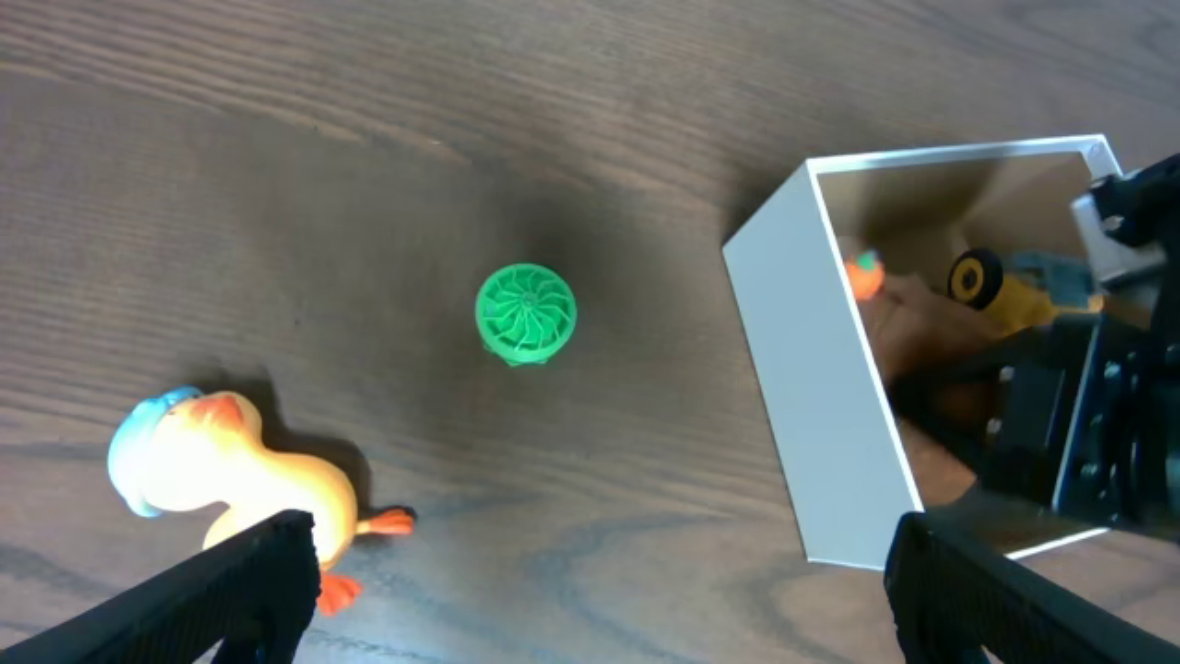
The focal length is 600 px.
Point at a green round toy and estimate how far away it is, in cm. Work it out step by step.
Pixel: (526, 310)
Edges: (476, 314), (576, 314)
Size in pixels = 576 − 476 = 100 px
Actual size ≈ 5.1 cm
Distance = focal length × actual size / size in pixels = 600 × 5.1 / 100 = 30.6 cm
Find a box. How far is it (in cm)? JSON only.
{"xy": [935, 201], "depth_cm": 33.8}
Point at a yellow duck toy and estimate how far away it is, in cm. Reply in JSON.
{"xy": [190, 460], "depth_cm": 24.1}
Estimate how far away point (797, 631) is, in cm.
31.4
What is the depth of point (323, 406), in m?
0.299
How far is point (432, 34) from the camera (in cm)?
37.3
